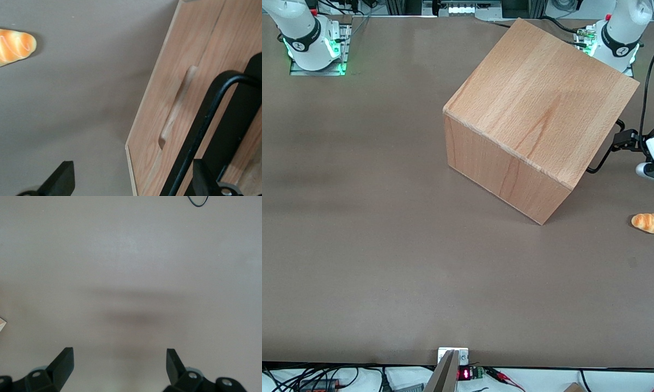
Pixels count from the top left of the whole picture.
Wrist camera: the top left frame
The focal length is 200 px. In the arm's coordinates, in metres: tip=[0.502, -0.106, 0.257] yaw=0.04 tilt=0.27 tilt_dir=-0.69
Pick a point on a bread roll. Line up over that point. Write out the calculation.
Bread roll: pixel (2, 48)
Where the gripper would land: (114, 74)
Error right in the image ≈ -0.170 m
Error up in the image ≈ 0.062 m
Image right, in the arm's axes = (cos(yaw), sin(yaw)) = (cos(0.04), sin(0.04)) = (0.999, 0.040)
Image up, in the arm's axes = (-sin(yaw), cos(yaw)) = (-0.040, 0.999)
Move = error right × image right + error up × image up = -0.170 × (0.999, 0.040) + 0.062 × (-0.040, 0.999) = (-0.172, 0.055) m
Goal = tip + move = (0.502, -0.106) + (-0.172, 0.055) = (0.330, -0.051) m
Length of the move = √((-0.172)² + 0.055²) = 0.181 m
Lined up before the move (within 0.02 m)? 0.181 ≥ 0.02, so no
